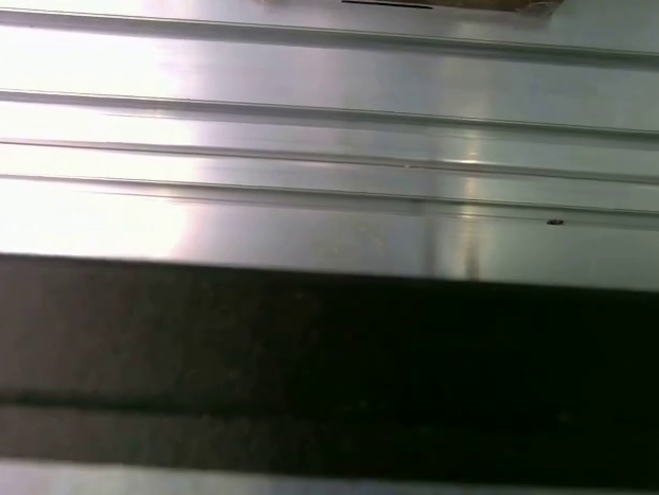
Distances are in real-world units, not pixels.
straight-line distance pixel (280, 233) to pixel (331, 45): 0.096 metres.
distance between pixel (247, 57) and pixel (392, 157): 0.086 metres.
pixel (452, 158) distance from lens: 0.210 metres.
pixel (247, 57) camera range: 0.205 metres.
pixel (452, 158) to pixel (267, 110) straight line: 0.094 metres.
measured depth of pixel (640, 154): 0.212 metres.
